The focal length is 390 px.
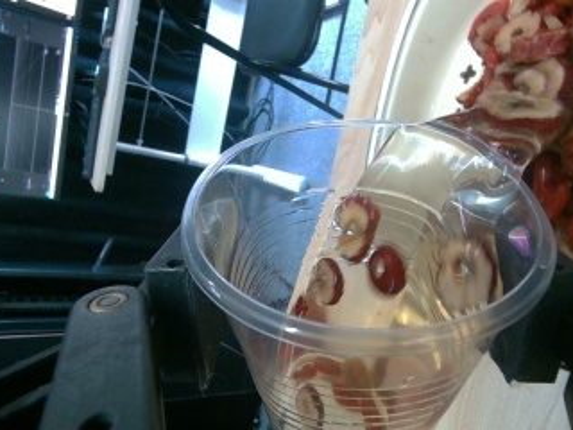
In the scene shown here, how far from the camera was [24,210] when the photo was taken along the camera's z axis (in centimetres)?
165.3

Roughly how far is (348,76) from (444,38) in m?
1.28

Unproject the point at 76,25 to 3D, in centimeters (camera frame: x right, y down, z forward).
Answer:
(-77.1, -69.6, 147.0)

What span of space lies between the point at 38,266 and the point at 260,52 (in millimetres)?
1344

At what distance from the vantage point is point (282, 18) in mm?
921

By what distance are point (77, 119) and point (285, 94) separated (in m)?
0.85

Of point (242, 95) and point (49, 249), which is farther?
point (242, 95)

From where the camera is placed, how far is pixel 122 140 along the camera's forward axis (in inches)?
69.37

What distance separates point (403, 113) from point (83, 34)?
5.493ft

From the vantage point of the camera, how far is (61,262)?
5.755ft

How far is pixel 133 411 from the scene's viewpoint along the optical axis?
49 millimetres

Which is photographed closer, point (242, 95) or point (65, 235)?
point (65, 235)

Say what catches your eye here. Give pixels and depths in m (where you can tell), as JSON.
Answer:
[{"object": "bowl", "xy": [405, 61], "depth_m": 0.165}, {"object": "cup", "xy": [360, 269]}]

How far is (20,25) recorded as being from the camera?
141.6cm

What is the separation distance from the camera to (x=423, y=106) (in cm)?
16.9

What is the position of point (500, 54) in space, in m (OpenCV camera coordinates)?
(0.067, -0.050, 0.117)

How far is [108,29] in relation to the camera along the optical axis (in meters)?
1.36
